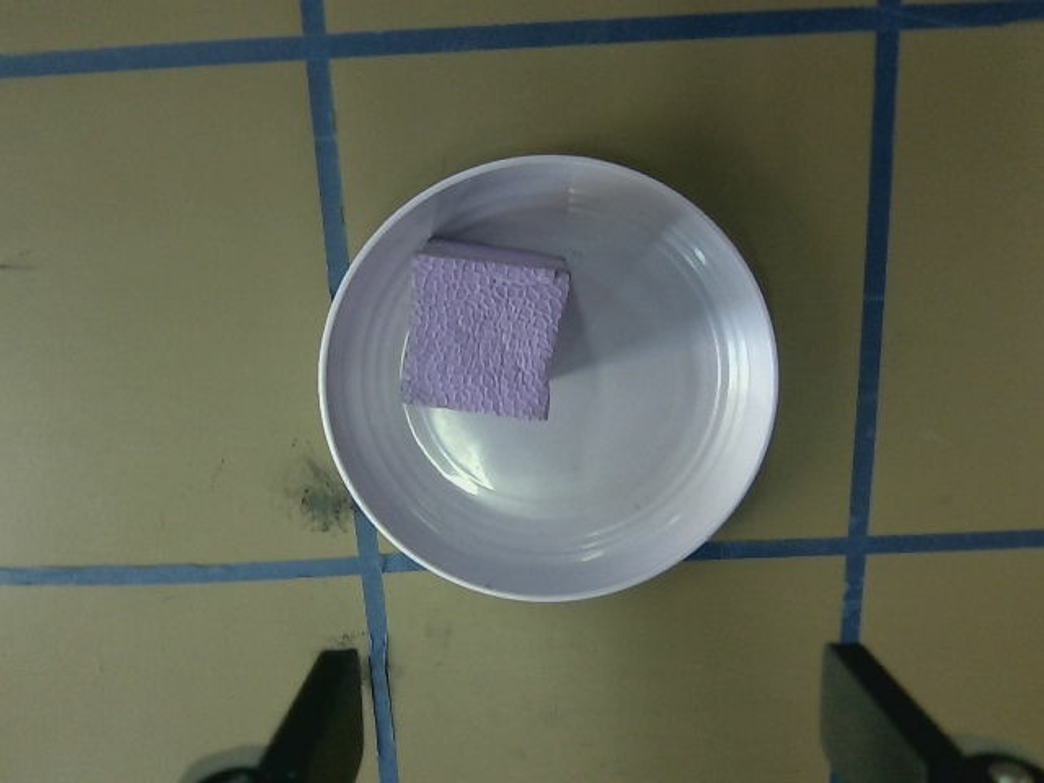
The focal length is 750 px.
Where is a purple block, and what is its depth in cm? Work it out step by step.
Location: (486, 302)
Endpoints: (414, 320), (554, 338)
Size in the image = sqrt((554 - 414)**2 + (338 - 320)**2) = 141 px
True size ~ 5.4 cm
Depth = focal length * true size / size in the image = 750 * 5.4 / 141 = 28.7 cm
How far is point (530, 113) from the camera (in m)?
0.32
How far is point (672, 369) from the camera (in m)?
0.35
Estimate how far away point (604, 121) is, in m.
0.32
